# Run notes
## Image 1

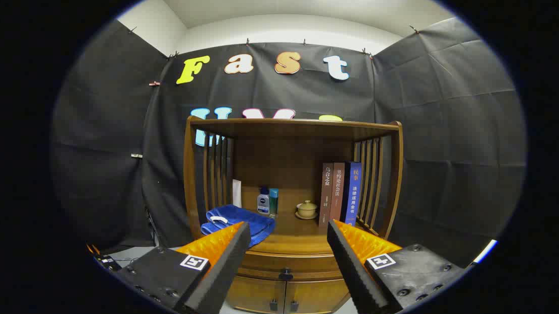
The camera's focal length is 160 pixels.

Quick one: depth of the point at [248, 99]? Approximately 109 centimeters
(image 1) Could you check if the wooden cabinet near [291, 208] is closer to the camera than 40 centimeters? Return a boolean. False
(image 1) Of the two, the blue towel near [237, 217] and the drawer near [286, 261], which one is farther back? The blue towel
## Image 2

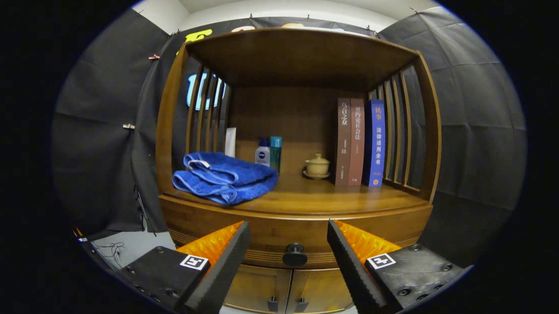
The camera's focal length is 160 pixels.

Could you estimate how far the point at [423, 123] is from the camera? Approximately 62 centimeters
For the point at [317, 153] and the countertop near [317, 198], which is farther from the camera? The point at [317, 153]
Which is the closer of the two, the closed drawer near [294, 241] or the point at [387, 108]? The closed drawer near [294, 241]
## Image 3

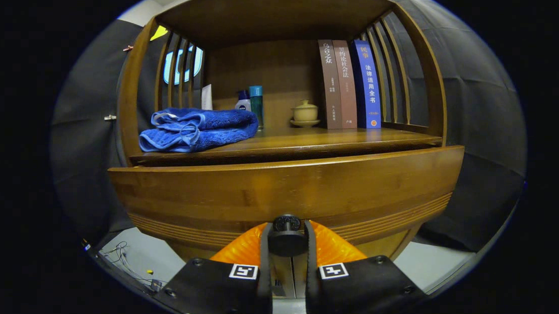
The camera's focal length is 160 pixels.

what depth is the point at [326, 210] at Approximately 15 centimeters
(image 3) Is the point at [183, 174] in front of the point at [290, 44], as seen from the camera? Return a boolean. True
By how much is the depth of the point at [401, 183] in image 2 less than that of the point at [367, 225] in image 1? 14 centimeters
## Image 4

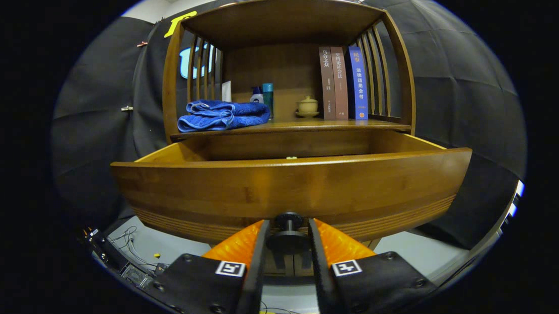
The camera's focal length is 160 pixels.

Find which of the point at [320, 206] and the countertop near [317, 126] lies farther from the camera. The countertop near [317, 126]
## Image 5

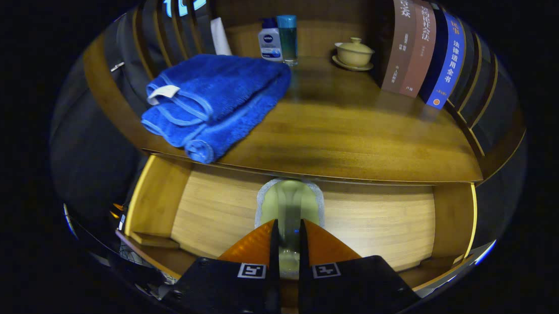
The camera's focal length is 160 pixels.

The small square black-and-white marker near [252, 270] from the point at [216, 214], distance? Approximately 22 centimeters
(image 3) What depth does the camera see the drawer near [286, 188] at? Approximately 14 centimeters
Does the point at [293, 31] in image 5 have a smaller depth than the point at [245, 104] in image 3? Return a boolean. True
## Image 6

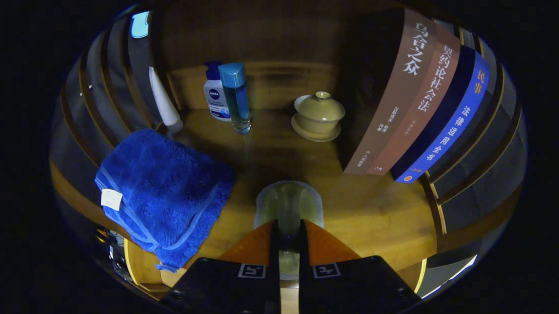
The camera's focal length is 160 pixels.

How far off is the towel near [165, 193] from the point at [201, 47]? Approximately 28 centimeters
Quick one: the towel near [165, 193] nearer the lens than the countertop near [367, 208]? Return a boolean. True
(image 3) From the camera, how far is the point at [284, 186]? Approximately 14 centimeters
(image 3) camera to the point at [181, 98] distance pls Approximately 36 centimeters
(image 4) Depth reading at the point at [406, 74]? Approximately 23 centimeters
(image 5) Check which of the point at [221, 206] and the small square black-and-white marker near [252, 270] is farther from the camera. The point at [221, 206]
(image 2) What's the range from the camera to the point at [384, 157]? Approximately 41 centimeters
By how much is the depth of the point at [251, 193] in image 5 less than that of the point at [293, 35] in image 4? 18 centimeters
